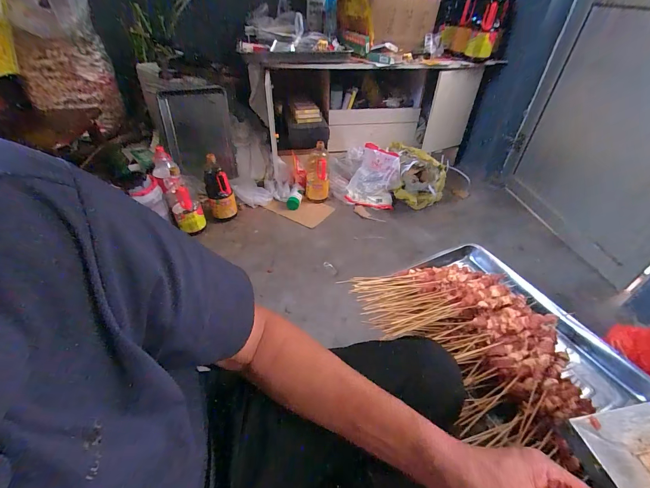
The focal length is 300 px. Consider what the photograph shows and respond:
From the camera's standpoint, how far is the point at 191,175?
1.247 metres

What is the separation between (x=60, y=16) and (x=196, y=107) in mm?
520

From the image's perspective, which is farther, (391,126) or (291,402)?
(391,126)

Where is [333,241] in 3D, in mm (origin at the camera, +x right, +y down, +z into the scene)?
(35, -10, 1258)

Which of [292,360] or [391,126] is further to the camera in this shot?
[391,126]

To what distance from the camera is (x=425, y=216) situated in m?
1.410

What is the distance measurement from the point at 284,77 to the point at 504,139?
44.15 inches

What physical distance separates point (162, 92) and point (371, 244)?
116.7 cm

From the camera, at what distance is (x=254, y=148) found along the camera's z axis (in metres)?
1.473

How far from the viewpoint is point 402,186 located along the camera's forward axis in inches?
54.46

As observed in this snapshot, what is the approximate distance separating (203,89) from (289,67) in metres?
0.393

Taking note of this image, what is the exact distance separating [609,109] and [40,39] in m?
2.148

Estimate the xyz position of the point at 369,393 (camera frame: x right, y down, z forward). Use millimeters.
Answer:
(44, 150, 304)

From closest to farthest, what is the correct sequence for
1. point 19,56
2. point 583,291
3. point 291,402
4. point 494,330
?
point 291,402 → point 494,330 → point 583,291 → point 19,56

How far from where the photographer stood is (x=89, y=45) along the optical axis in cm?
121.6

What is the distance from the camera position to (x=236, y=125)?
1428 millimetres

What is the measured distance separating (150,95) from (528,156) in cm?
178.2

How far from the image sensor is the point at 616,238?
110.2 centimetres

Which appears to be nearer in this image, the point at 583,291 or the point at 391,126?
the point at 583,291

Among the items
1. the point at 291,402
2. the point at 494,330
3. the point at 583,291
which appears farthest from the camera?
the point at 583,291

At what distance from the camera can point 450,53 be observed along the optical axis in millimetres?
1330

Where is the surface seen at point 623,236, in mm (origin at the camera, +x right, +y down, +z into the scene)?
(1059, -26, 1077)

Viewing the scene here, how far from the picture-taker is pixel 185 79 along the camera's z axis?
1.325 m
